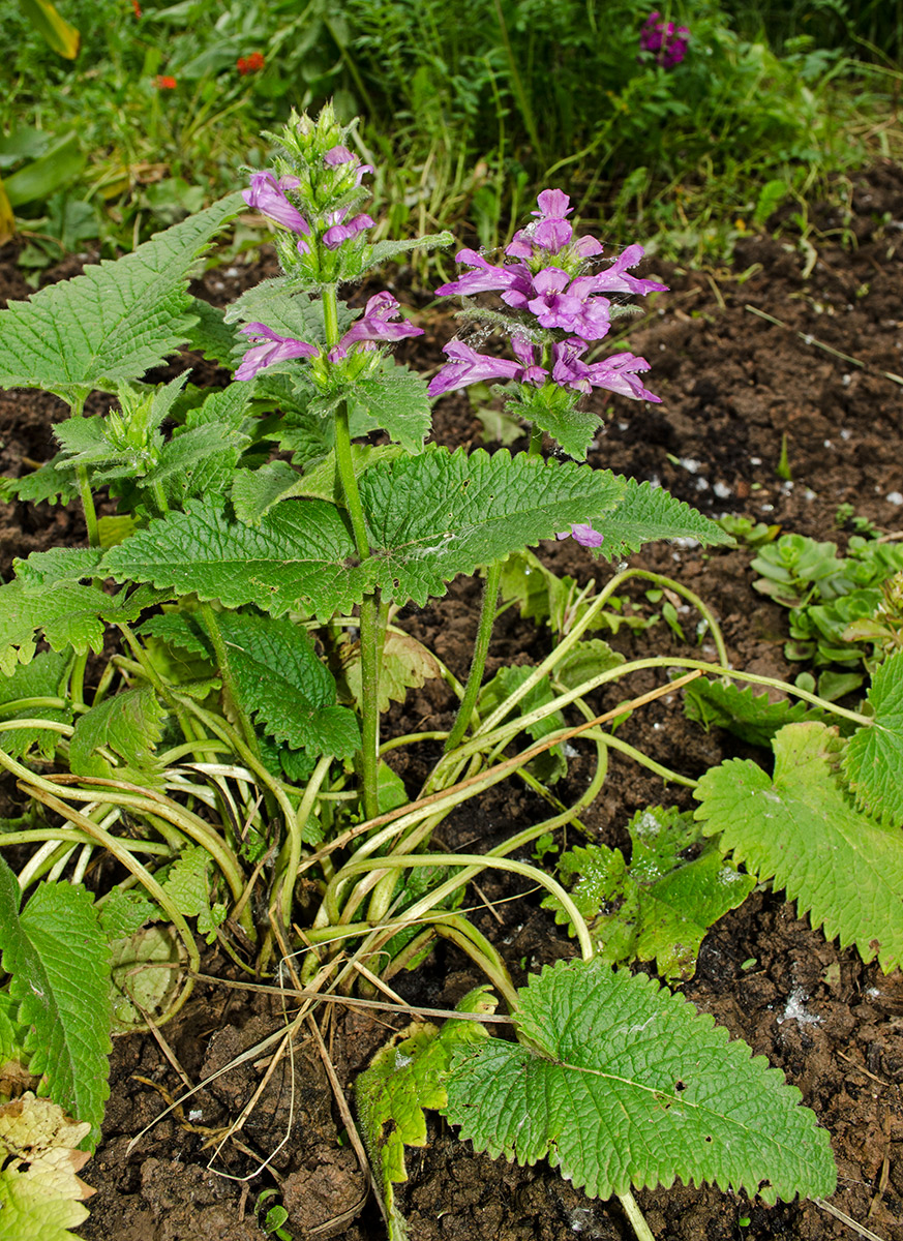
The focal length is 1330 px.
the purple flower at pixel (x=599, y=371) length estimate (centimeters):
2.9
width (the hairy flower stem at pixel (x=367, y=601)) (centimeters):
0.4
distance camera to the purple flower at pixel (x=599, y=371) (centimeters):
33.3
